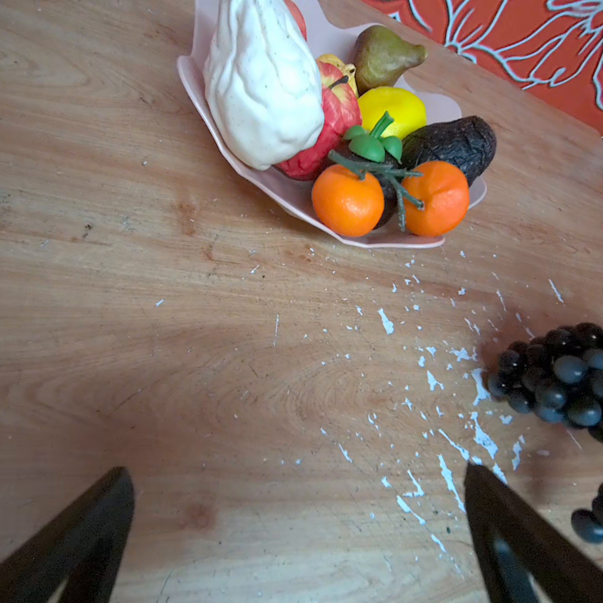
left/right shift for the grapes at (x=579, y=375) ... Right by 7.7 in.
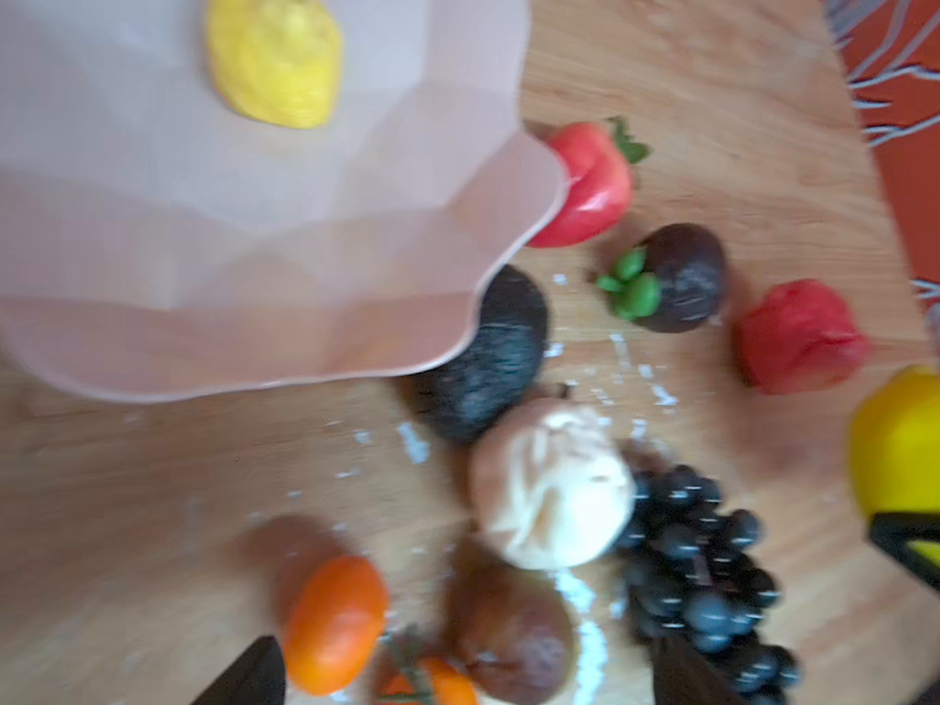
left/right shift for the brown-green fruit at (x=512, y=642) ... Right by 0.7 in.
